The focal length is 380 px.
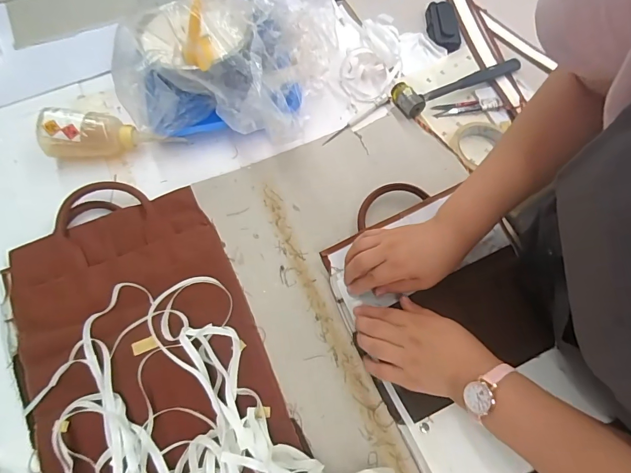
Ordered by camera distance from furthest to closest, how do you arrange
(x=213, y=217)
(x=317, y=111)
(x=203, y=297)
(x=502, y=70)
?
(x=502, y=70) → (x=317, y=111) → (x=213, y=217) → (x=203, y=297)

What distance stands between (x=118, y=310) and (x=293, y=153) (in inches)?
12.19

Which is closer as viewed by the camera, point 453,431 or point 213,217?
point 453,431

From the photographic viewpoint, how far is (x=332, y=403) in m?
0.423

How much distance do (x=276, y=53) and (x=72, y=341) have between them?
0.436m

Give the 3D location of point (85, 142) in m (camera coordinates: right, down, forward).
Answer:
(-0.311, -0.127, 0.513)

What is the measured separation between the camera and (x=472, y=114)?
1.983 ft

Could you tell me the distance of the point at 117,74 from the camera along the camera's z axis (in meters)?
0.469

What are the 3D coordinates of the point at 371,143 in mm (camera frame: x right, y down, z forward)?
(83, -138, 562)

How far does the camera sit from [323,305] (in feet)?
1.530

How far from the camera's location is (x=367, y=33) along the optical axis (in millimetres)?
579

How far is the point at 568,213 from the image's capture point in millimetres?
255

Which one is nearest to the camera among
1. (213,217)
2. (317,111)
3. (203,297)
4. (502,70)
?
(203,297)

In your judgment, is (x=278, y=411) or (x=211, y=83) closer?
(x=278, y=411)

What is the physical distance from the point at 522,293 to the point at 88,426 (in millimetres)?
511

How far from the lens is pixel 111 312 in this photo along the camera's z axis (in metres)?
0.440

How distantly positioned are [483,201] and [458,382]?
0.613 ft

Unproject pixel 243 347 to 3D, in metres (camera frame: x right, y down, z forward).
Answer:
(-0.083, 0.127, 0.437)

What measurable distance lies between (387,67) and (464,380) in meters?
0.469

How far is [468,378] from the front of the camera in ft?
1.205

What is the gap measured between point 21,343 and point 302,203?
37.2 centimetres

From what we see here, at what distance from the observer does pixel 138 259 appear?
1.550ft
